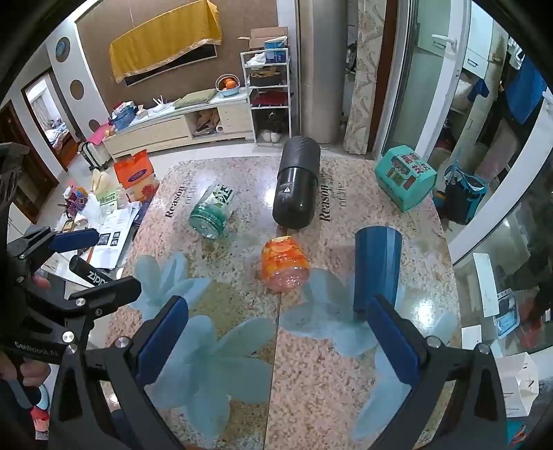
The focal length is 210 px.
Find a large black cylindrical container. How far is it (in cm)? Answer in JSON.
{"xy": [298, 171], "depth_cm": 33.7}
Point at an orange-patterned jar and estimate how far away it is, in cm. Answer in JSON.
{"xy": [285, 266], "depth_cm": 26.2}
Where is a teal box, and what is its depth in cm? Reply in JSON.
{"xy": [406, 177], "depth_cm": 30.8}
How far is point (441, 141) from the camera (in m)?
1.30
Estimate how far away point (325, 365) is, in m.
0.25
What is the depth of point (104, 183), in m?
0.78
